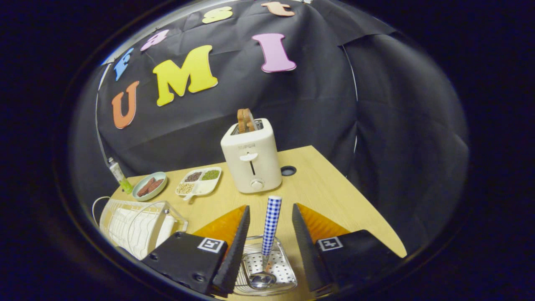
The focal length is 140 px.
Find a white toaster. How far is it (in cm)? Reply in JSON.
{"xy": [249, 147], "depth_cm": 26.2}
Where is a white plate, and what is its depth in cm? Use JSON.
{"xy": [159, 174], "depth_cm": 46.9}
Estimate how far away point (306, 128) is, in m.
0.613
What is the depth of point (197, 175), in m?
0.430
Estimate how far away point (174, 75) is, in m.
0.400
